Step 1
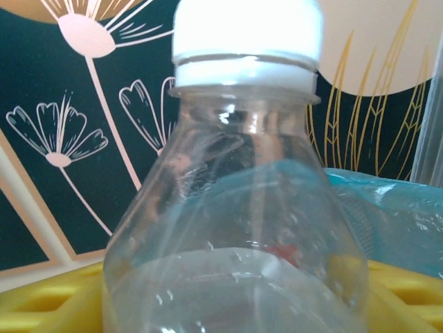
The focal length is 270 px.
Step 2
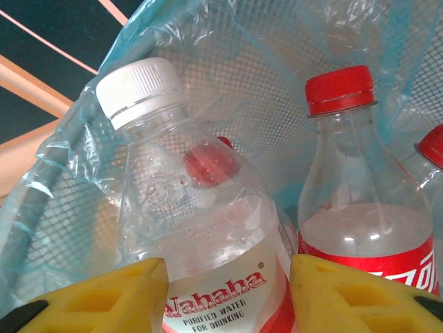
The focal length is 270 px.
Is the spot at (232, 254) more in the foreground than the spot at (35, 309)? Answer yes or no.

No

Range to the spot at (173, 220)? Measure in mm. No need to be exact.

I'd estimate 92 millimeters.

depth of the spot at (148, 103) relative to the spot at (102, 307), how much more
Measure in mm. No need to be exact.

27 millimeters behind.

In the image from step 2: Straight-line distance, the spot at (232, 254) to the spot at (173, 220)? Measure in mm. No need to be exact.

Straight line: 23 millimeters.

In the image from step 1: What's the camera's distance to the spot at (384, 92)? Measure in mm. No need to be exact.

The camera is 371 millimeters from the spot at (384, 92).

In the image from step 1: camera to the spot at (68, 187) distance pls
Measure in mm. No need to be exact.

Depth: 377 millimeters.

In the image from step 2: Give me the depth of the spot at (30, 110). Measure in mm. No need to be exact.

Close to 370 millimeters.

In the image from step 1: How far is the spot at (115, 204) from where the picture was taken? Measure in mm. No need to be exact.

Depth: 400 millimeters.

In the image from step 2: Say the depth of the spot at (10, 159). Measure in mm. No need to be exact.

Roughly 470 millimeters.

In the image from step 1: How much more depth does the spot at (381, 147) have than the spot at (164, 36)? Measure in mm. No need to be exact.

I'd say 110 millimeters.

